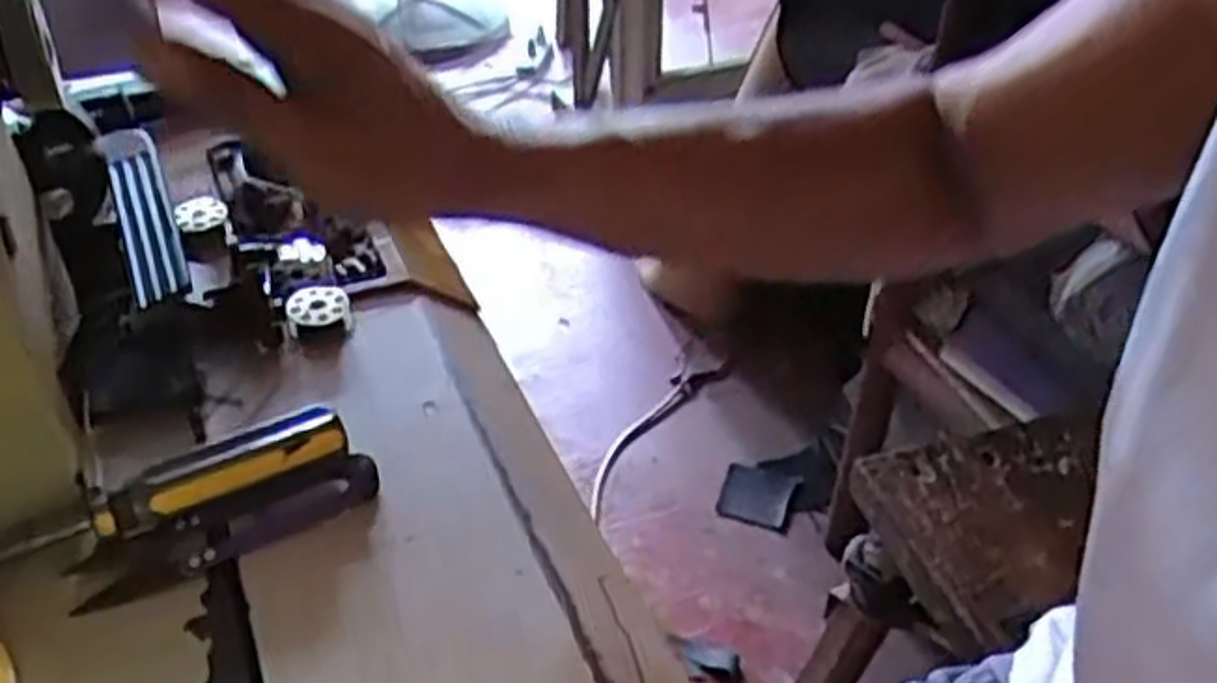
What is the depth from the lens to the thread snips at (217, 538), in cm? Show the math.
Opposite edges: (72, 609), (380, 488)
Physical size parallel to the image plane ≈ 10.9 cm
Apparent size = √((380 - 72)² + (609 - 488)²) = 331 px
Focal length ≈ 1120 px
Distance = focal length · physical size / apparent size = 1120 · 10.9 / 331 = 36.9 cm
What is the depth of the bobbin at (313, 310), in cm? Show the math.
Opposite edges: (284, 307), (350, 307)
Physical size parallel to the image plane ≈ 2.7 cm
Apparent size = 350 - 284 = 66 px
Distance = focal length · physical size / apparent size = 1120 · 2.7 / 66 = 45.8 cm
